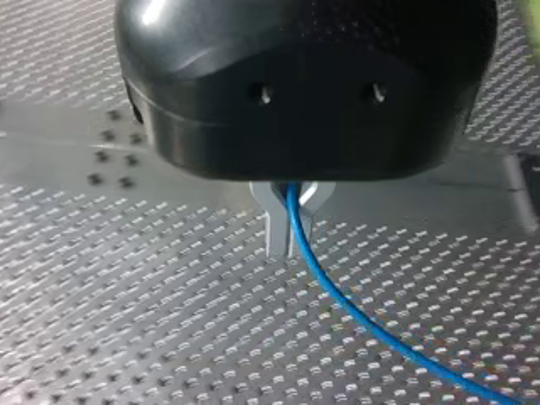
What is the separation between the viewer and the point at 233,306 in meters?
0.450

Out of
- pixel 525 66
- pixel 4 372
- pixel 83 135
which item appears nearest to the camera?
pixel 4 372

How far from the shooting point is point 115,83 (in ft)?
1.954

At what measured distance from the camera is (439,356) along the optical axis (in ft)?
1.449

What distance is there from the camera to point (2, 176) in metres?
0.504

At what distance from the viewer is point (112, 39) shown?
2.096 feet

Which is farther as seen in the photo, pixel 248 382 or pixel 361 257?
pixel 361 257

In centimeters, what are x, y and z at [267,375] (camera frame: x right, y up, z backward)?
(-0.2, -14.2, -41.8)

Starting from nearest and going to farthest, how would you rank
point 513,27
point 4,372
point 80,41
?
point 4,372, point 80,41, point 513,27

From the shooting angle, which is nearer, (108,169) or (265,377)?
(265,377)

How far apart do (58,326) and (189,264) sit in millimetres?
123

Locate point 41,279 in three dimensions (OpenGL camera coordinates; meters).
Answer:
(-0.203, -0.068, -0.448)

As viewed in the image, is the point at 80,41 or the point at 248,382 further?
the point at 80,41

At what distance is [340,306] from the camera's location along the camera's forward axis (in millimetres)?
453

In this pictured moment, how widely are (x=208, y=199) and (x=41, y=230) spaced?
0.160m

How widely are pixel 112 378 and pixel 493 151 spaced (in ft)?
1.534

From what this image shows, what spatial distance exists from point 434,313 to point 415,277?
1.47 inches

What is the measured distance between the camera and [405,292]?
1.556 ft

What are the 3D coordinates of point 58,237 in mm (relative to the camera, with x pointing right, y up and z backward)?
(-197, -32, -471)

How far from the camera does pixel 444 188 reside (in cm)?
55.4

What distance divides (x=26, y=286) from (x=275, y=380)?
0.758ft

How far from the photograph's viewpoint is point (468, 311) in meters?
0.470

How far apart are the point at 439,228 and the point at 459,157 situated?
4.13 inches
